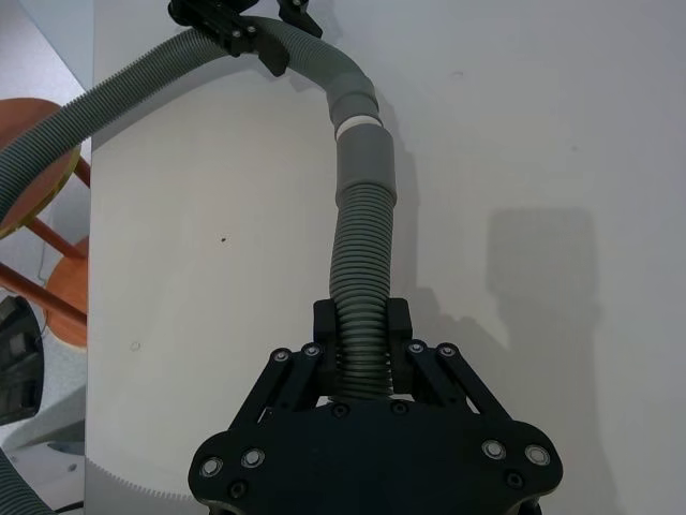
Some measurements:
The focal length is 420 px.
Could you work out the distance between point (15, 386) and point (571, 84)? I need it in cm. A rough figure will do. roughly 150 centimeters
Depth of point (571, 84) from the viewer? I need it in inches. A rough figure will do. roughly 10 inches
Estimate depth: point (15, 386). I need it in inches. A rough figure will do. roughly 47 inches
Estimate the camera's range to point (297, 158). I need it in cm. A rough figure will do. roughly 26 centimeters
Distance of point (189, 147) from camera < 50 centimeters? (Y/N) Y
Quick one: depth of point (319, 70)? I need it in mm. roughly 237 millimeters
